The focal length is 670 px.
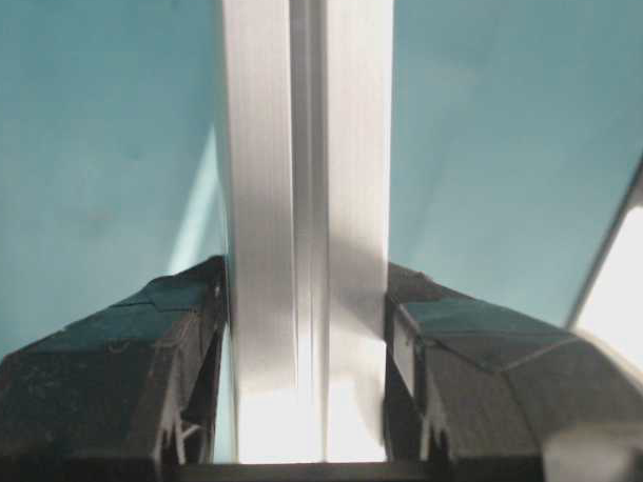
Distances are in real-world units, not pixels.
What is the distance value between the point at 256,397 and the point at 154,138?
327 mm

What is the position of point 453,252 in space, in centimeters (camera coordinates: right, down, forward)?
(9.4, 0.8, 48.0)

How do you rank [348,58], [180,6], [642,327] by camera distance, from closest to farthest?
[348,58] → [180,6] → [642,327]

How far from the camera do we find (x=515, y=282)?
0.492 metres

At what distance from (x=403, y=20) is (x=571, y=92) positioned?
0.422 feet

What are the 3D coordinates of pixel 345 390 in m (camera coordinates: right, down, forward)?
(0.005, 0.029, 0.129)

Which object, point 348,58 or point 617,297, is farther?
point 617,297

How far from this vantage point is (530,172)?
47.1 cm

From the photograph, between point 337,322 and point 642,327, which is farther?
point 642,327

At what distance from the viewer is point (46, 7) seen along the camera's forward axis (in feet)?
1.301

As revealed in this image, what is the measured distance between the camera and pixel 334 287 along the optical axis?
0.123 m

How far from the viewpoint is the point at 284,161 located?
0.119 m

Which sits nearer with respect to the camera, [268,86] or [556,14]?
[268,86]

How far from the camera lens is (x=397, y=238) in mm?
470

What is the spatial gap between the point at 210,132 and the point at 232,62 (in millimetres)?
317

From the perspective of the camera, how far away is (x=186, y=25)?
404mm

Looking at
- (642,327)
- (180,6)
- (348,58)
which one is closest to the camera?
(348,58)

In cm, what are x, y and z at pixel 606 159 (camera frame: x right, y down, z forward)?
(20.1, -5.8, 47.3)

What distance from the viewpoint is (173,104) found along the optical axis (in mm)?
422

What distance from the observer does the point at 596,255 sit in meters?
0.493

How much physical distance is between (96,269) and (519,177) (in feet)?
0.969

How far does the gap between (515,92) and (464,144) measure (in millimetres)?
49

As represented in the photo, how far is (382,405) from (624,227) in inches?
16.35
